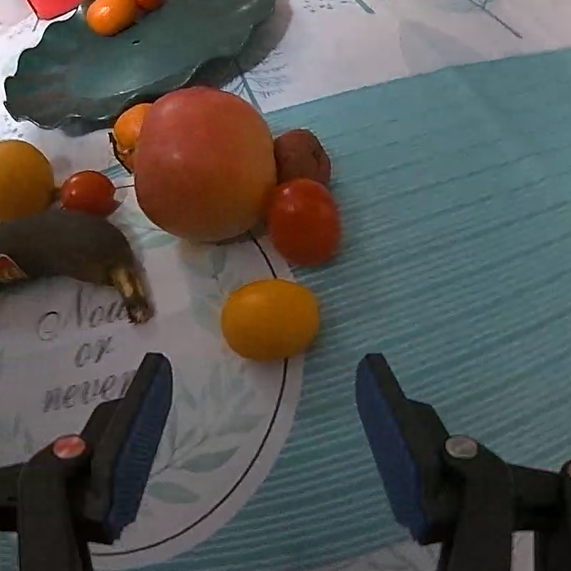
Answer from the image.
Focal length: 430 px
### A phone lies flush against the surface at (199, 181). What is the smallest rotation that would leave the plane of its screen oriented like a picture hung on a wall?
About 43°.

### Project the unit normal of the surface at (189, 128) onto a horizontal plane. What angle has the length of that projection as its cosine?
About 72°.

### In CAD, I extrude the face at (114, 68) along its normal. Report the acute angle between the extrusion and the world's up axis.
About 0°.

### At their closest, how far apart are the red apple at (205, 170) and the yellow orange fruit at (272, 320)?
About 0.03 metres.

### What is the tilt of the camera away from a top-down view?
About 27°.

